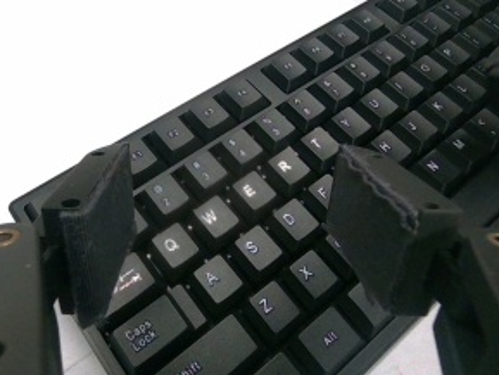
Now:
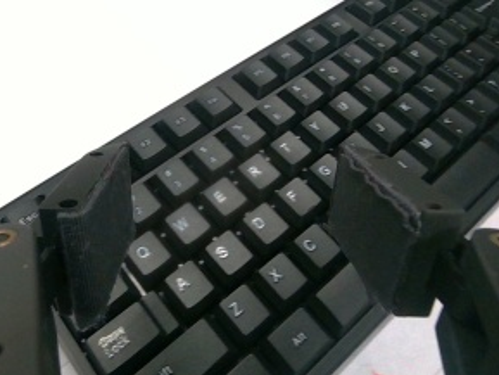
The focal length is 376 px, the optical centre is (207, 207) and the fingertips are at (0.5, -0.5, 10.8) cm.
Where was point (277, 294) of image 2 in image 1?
[307, 292]
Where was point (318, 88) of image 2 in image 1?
[349, 85]
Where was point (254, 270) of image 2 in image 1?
[284, 266]
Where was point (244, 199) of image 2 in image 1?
[273, 194]
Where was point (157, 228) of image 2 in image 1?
[185, 221]
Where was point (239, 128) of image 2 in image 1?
[268, 122]
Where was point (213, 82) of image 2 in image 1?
[242, 73]
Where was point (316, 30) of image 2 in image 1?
[347, 25]
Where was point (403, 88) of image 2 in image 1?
[435, 87]
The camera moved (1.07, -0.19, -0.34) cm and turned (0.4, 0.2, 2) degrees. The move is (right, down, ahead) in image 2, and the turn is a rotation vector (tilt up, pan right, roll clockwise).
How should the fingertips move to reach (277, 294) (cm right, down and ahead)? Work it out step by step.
Same point in image 1: (307, 292)
Lens distortion: small
With the camera's turn undone = (307, 292) rotated by (-0.4, -0.2, -2) degrees = (309, 291)
Parallax in x = 309 - 277 = 32 px
Pixels from centre = 309 - 207 = 102 px
Depth = (focal length * move right - pixels from centre * move ahead) / parallax = (376 * 1.07 - 102 * (-0.34)) / 32 = (402.32 - (-34.68)) / 32 = 437 / 32 = 13.7 cm
Right of the camera = (x - centre x) * depth / focal length = (277 - 207) * 13.7 / 376 = 2.6 cm
Down from the camera = (y - centre y) * depth / focal length = (294 - 207) * 13.7 / 376 = 3.2 cm
From the fingertips = (right, down, depth) - fingertips = (2.6, 3.2, 13.7) - (0.5, -0.5, 10.8) = (2.1, 3.7, 2.9) cm
Between the fingers? no
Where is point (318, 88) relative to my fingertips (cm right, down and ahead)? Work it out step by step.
Same point in image 1: (349, 85)
Lens distortion: small
With the camera's turn undone = (349, 85) rotated by (-0.4, -0.2, -2) degrees = (343, 83)
Parallax in x = 343 - 318 = 25 px
Pixels from centre = 343 - 207 = 136 px
Depth = (focal length * move right - pixels from centre * move ahead) / parallax = (376 * 1.07 - 136 * (-0.34)) / 25 = (402.32 - (-46.24)) / 25 = 448.56 / 25 = 17.9 cm
Right of the camera = (x - centre x) * depth / focal length = (318 - 207) * 17.9 / 376 = 5.3 cm
Down from the camera = (y - centre y) * depth / focal length = (88 - 207) * 17.9 / 376 = -5.7 cm
From the fingertips = (right, down, depth) - fingertips = (5.3, -5.7, 17.9) - (0.5, -0.5, 10.8) = (4.8, -5.2, 7.1) cm
Between the fingers? no
